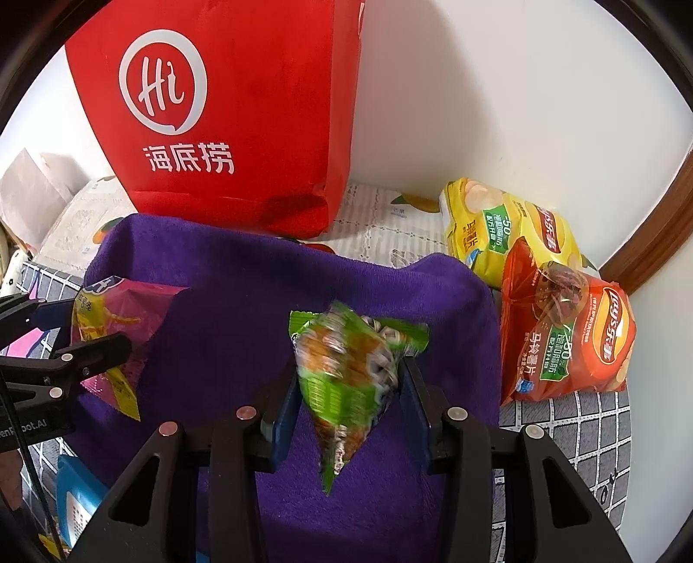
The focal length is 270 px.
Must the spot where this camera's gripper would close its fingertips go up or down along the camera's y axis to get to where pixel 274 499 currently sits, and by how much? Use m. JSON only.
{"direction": "down", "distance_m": 0.088}

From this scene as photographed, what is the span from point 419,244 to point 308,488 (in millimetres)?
221

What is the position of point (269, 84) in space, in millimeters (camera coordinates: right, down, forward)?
(-43, -110, 102)

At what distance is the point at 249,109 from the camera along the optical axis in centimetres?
11.5

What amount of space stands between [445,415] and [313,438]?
10.4 centimetres

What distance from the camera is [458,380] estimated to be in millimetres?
148

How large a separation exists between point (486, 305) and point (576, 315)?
7.9 cm

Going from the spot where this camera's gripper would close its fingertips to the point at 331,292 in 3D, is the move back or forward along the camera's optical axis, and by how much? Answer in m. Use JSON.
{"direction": "forward", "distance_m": 0.052}

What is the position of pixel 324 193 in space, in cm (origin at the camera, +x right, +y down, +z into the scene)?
(-2.0, -7.2, 18.1)

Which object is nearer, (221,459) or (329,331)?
(221,459)

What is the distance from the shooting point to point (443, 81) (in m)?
0.172

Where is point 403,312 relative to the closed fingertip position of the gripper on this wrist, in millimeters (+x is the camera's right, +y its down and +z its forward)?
(34, -24, 47)

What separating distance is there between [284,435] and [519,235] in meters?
0.220

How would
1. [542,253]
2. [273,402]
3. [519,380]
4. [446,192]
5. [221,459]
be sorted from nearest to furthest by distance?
[221,459] → [273,402] → [519,380] → [542,253] → [446,192]

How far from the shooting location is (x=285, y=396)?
0.080m

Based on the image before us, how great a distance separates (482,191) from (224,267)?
0.758 ft

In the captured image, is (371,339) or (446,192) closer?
(371,339)

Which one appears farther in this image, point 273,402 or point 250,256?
point 250,256

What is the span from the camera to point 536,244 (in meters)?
0.189

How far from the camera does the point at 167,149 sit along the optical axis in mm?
140

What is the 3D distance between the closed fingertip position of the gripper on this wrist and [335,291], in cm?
6.5

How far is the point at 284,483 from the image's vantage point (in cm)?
12.8

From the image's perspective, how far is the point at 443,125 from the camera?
214 mm

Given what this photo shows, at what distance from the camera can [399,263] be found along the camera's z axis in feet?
0.746

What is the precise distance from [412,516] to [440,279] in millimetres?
162

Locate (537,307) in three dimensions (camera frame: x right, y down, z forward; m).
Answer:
(0.127, 0.009, 0.150)

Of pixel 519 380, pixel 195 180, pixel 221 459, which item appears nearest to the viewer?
pixel 221 459
